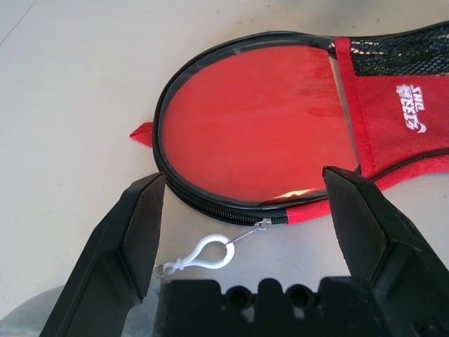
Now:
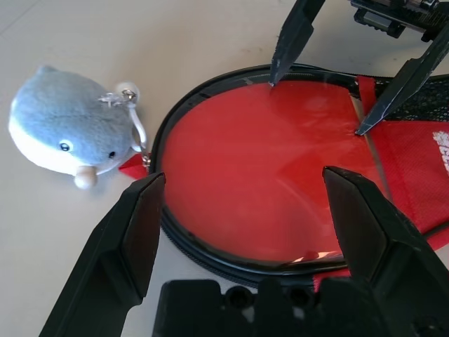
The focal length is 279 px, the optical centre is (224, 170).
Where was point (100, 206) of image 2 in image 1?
[118, 162]
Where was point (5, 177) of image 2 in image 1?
[42, 145]
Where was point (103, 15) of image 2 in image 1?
out of view
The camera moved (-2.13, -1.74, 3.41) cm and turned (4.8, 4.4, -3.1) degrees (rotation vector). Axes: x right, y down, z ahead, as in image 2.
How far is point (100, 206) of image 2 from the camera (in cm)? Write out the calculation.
Same point in image 1: (118, 162)
Lens distortion: small
With the camera's turn undone = (118, 162) rotated by (-4.8, -4.4, 3.1) degrees = (93, 179)
Parallax in y = 179 - 206 = -27 px
Pixels from centre = 179 - 170 = 9 px
Depth = (focal length * move down - pixels from centre * move ahead) / parallax = (279 * (-1.74) - 9 * 3.41) / (-27) = (-485.46 - 30.69) / (-27) = -516.15 / (-27) = 19.1 cm
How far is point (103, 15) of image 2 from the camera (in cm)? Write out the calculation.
Same point in image 1: out of view, so can't triangulate
Estimated depth: about 33.1 cm
